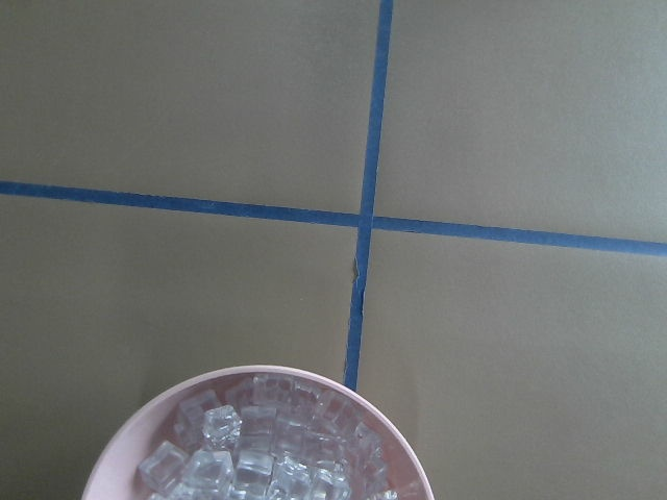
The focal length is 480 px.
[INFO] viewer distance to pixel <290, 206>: 37.2 centimeters
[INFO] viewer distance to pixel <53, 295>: 36.6 centimeters
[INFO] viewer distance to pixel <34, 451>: 35.9 centimeters
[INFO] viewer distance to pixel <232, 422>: 30.4 centimeters
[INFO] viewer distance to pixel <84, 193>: 37.0 centimeters
